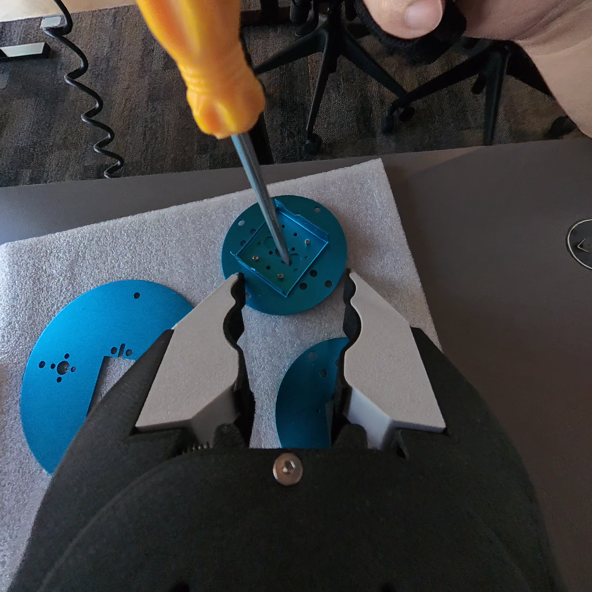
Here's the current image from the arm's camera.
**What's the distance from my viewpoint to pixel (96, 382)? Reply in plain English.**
The estimated depth of pixel (96, 382) from the camera is 14.9 cm.

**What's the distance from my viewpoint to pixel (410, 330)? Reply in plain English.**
The estimated depth of pixel (410, 330) from the camera is 9.0 cm.

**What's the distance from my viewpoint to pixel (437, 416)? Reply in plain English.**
The estimated depth of pixel (437, 416) from the camera is 6.3 cm.

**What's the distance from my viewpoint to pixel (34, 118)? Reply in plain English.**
The estimated depth of pixel (34, 118) from the camera is 116.9 cm.

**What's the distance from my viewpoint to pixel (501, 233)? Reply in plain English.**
The estimated depth of pixel (501, 233) from the camera is 15.4 cm.

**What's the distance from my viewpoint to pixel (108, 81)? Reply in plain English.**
The estimated depth of pixel (108, 81) from the camera is 119.4 cm.

